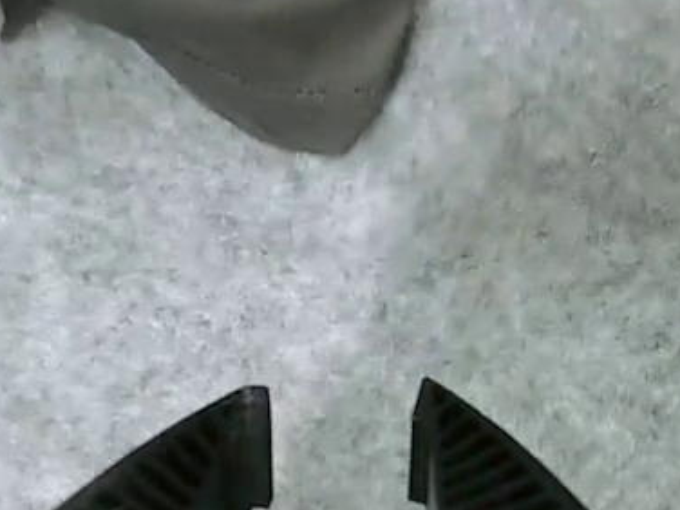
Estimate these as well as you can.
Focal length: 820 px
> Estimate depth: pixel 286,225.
about 173mm
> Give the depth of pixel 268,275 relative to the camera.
about 177mm
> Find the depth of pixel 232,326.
about 181mm
